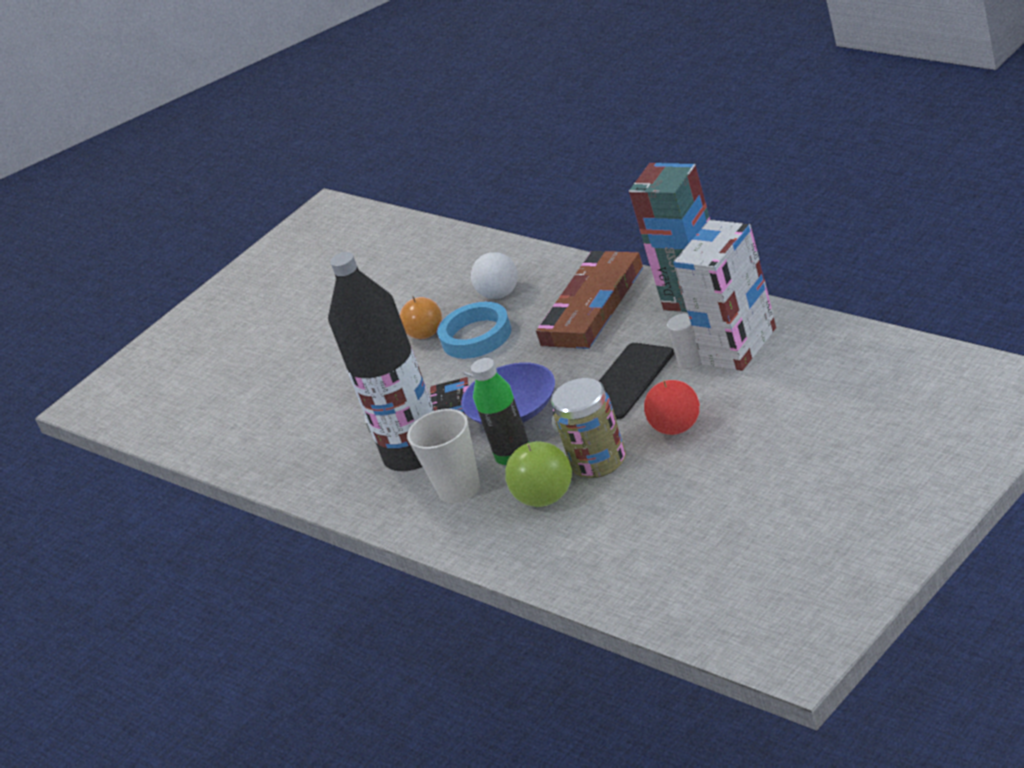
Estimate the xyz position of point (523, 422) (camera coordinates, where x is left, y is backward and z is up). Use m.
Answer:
(-0.015, -3.095, -0.050)

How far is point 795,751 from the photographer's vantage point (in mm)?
3398

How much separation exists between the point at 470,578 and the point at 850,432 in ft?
1.642

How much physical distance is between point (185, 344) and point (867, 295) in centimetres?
135.5

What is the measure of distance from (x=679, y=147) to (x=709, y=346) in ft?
6.033

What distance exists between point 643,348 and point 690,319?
117 mm

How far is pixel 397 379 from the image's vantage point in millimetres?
3018

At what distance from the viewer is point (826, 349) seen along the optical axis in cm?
306.0

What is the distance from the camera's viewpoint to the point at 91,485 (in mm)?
4450

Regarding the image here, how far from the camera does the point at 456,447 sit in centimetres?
295.8

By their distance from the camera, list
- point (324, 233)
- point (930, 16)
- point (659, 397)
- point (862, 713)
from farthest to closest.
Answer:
point (930, 16)
point (324, 233)
point (862, 713)
point (659, 397)

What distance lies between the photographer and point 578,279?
10.842ft

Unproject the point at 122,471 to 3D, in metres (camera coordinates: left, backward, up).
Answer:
(0.735, -4.459, -0.165)

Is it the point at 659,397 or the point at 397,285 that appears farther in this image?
the point at 397,285

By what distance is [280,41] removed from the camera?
5.746 m

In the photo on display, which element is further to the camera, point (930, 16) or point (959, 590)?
point (930, 16)

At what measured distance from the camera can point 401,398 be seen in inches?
119.43
